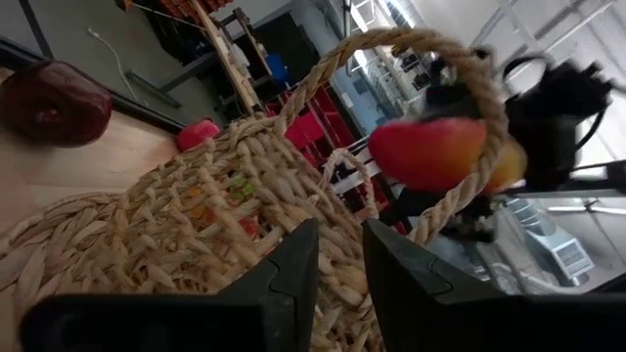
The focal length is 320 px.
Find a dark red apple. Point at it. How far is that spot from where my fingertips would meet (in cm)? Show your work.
Where the fingertips would meet: pixel (345, 233), depth ≈ 11.0 cm
Dark red apple: pixel (54, 103), depth ≈ 26.5 cm
Ahead = object depth − fingertip depth = 26.5 − 11.0 = 15.5 cm
Right of the fingertips ≈ -23.1 cm
Down from the fingertips ≈ -8.3 cm
Distance = √(ahead² + right² + down²) = √(15.5² + (-23.1)² + (-8.3)²) = 29.0 cm
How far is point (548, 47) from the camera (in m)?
3.089
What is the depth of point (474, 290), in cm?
6.1
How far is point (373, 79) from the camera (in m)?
4.372
